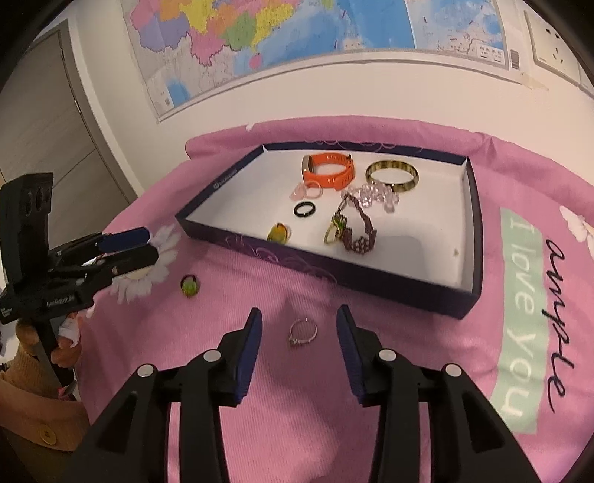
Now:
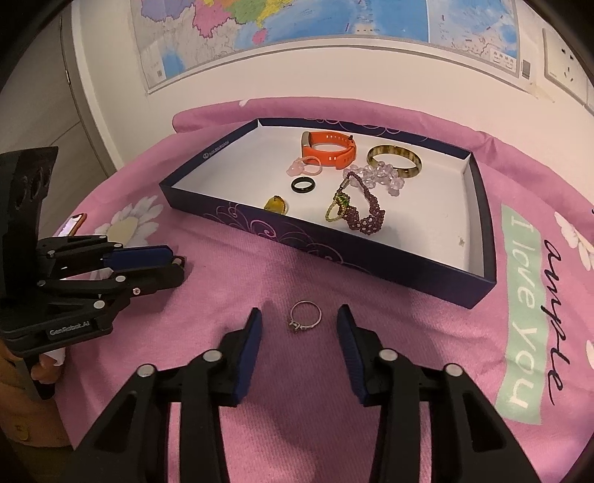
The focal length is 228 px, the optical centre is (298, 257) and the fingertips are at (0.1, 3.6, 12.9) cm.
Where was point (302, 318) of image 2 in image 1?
[301, 333]
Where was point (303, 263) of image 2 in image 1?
[302, 284]
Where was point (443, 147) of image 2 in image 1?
[439, 155]
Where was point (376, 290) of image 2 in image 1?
[368, 306]
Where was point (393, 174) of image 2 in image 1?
[386, 191]
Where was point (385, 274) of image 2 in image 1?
[376, 291]
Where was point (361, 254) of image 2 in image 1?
[353, 276]
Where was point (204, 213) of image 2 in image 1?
[216, 242]
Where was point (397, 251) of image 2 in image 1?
[385, 272]
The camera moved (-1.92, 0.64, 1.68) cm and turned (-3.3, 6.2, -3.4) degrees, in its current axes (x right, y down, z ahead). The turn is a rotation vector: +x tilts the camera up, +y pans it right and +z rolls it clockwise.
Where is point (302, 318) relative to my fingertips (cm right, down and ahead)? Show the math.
Same point in image 1: (301, 333)
Lens distortion: small
Corrected for the turn = (301, 333) rotated by (3.3, -6.2, 3.4) degrees = (272, 318)
Disparity in x = 272 - 302 = -30 px
Pixels from centre = 272 - 298 = -26 px
Depth = (focal length * move right - pixels from centre * move ahead) / disparity = (228 * (-1.92) - (-26) * 1.68) / (-30) = (-437.76 - (-43.68)) / (-30) = -394.08 / (-30) = 13.1 cm
Right of the camera = (x - centre x) * depth / focal length = (302 - 298) * 13.1 / 228 = 0.2 cm
Down from the camera = (y - centre y) * depth / focal length = (318 - 257) * 13.1 / 228 = 3.5 cm
Offset = (right, down, depth) - fingertips = (0.2, 3.5, 13.1) - (0.1, 3.6, 12.9) = (0.1, -0.1, 0.2) cm
Between the fingers? yes
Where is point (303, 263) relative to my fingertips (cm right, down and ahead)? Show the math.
Same point in image 1: (302, 284)
Lens distortion: small
Corrected for the turn = (302, 284) rotated by (3.3, -6.2, 3.4) degrees = (276, 270)
Disparity in x = 276 - 303 = -27 px
Pixels from centre = 276 - 298 = -22 px
Depth = (focal length * move right - pixels from centre * move ahead) / disparity = (228 * (-1.92) - (-22) * 1.68) / (-27) = (-437.76 - (-36.96)) / (-27) = -400.8 / (-27) = 14.8 cm
Right of the camera = (x - centre x) * depth / focal length = (303 - 298) * 14.8 / 228 = 0.3 cm
Down from the camera = (y - centre y) * depth / focal length = (263 - 257) * 14.8 / 228 = 0.4 cm
Offset = (right, down, depth) - fingertips = (0.3, 0.4, 14.8) - (0.1, 3.6, 12.9) = (0.2, -3.2, 1.9) cm
Between the fingers? no
